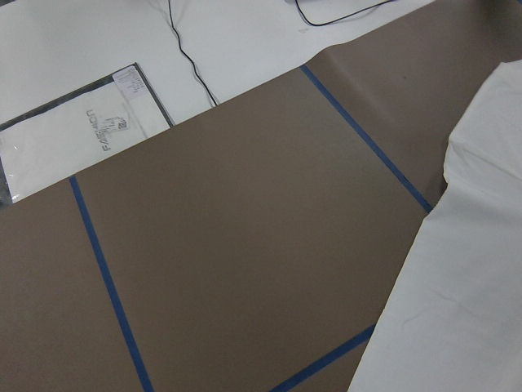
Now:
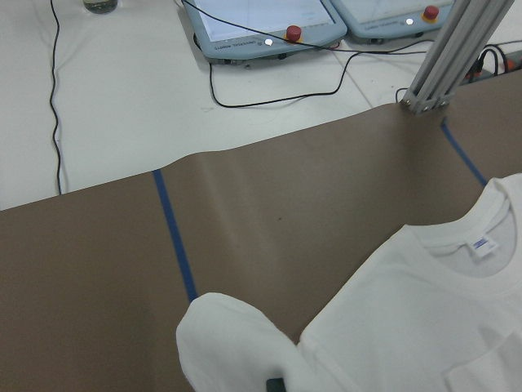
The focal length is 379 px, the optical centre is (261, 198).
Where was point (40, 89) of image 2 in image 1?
[169, 43]
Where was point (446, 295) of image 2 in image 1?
out of view
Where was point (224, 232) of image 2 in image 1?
[368, 94]
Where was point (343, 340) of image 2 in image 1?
[477, 142]
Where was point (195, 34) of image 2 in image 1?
out of view
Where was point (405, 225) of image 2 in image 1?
[501, 65]
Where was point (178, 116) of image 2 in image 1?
[282, 40]
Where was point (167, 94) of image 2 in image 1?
[268, 25]
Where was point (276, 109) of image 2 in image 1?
[359, 19]
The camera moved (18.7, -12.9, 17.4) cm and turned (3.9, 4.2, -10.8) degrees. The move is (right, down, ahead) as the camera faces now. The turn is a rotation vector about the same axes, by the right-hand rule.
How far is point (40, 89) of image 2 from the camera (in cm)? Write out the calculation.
Match in image 1: (169, 43)
Lens distortion: small
With the camera's turn undone = (169, 43) rotated by (-3.9, -4.2, 10.8) degrees = (170, 53)
Disparity in x = 170 - 40 = 130 px
Pixels from centre = 170 - 261 = -91 px
Depth = (focal length × move right - pixels from centre × move ahead) / disparity = (379 × 18.7 - (-91) × 17.4) / 130 = (7087.3 - (-1583.4)) / 130 = 8670.7 / 130 = 66.7 cm
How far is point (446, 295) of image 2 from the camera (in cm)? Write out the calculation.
Match in image 1: out of view, so can't triangulate
Estimated depth ≈ 41.5 cm
